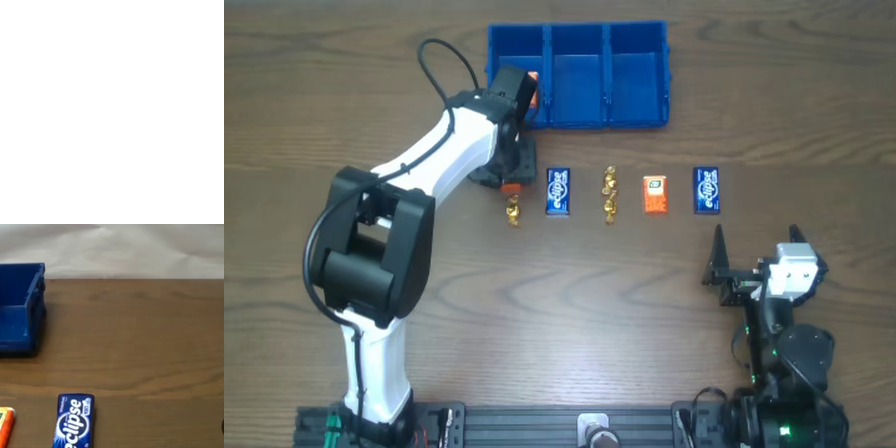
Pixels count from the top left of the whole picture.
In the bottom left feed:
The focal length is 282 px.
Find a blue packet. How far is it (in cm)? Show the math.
Pixel: (73, 430)
Opposite edges: (55, 430), (92, 431)
Size in pixels = √((92 - 55)² + (431 - 430)²) = 37 px
Actual size ≈ 3.4 cm
Distance from the camera = focal length · actual size / size in pixels = 282 · 3.4 / 37 = 25.9 cm
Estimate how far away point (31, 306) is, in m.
0.381
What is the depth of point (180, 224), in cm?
56.1
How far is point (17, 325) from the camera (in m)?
0.453
